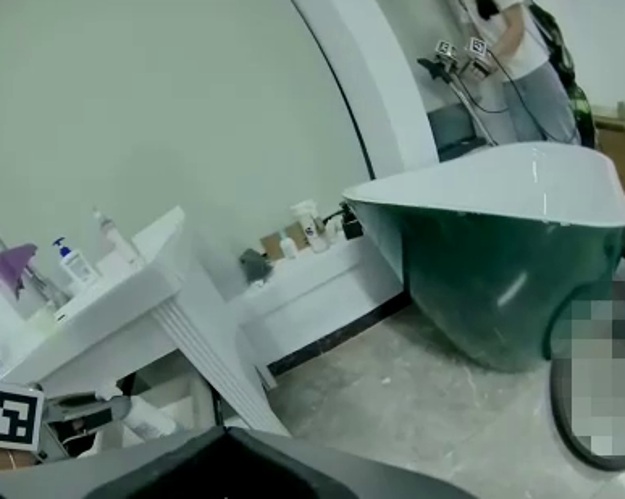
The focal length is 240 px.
By my estimate, the spot at pixel x=278, y=265 is 0.968 m from the camera.
Along the camera's viewing axis, the spot at pixel x=297, y=104 is 0.970 m out.
The spot at pixel x=26, y=330 sits 0.439 m from the camera.
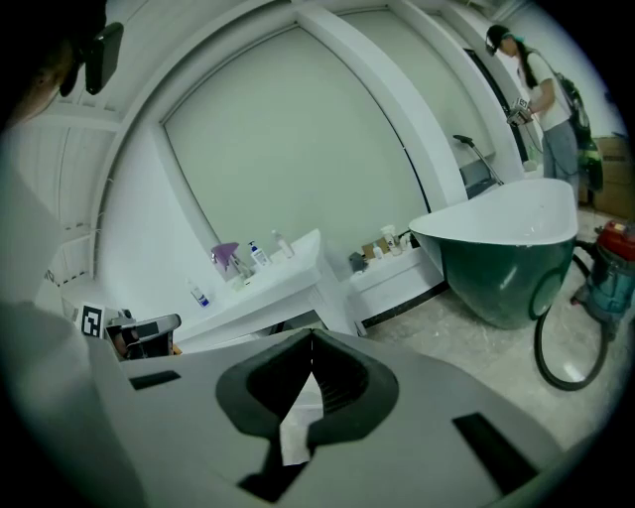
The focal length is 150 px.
By my estimate, the spot at pixel x=187, y=309 is 1.147 m from the camera.
Along the camera's viewing axis, the spot at pixel x=210, y=235 is 1.046 m out.
The spot at pixel x=259, y=181 sits 0.950 m from the camera.
